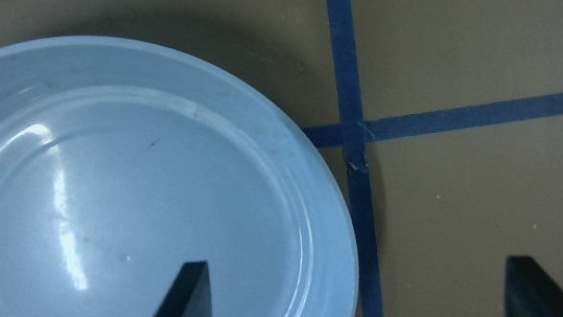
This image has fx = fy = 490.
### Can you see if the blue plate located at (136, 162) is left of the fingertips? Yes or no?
Yes

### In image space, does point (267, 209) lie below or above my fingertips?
Above

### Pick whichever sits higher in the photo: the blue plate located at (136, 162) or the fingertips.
The blue plate located at (136, 162)

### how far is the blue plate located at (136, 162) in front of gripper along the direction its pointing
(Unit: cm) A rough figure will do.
4 cm

